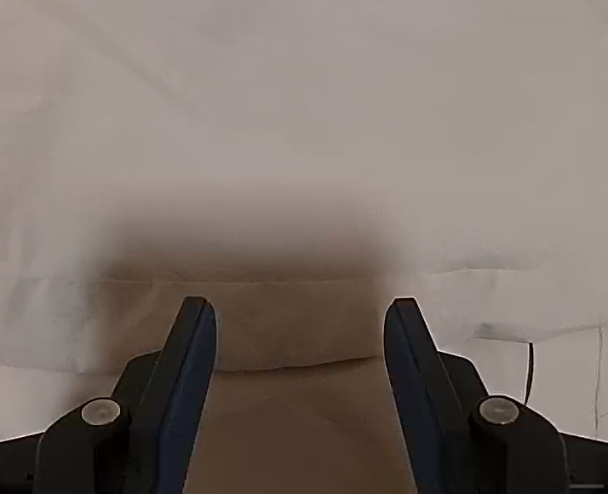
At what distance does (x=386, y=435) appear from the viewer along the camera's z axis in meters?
0.158

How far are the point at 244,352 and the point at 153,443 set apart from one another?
0.254 feet

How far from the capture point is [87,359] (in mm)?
146

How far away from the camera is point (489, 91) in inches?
7.05

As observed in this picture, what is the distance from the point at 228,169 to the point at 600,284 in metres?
0.144

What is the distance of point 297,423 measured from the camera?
0.154 m

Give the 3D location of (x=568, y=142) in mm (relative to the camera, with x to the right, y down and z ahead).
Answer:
(104, -38, 183)

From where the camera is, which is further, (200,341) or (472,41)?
(472,41)

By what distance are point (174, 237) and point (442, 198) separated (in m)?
0.088

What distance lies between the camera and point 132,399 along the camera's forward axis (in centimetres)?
8.8

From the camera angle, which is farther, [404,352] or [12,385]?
[12,385]

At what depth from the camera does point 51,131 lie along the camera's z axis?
14.9 cm

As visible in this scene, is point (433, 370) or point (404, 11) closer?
point (433, 370)

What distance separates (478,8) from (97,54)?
144 mm

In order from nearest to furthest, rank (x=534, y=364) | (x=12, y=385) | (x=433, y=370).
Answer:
(x=433, y=370), (x=12, y=385), (x=534, y=364)

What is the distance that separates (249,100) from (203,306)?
0.080 metres

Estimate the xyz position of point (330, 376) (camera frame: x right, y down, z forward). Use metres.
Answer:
(0.008, 0.040, 0.158)

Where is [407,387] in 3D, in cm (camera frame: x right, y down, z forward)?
(2.0, 2.8, 9.9)

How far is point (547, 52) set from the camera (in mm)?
187

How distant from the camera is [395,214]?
16.8 cm

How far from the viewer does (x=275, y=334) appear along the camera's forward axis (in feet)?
0.511

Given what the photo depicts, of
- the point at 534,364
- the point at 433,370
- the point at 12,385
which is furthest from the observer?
the point at 534,364

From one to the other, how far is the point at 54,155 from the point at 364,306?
0.355 feet
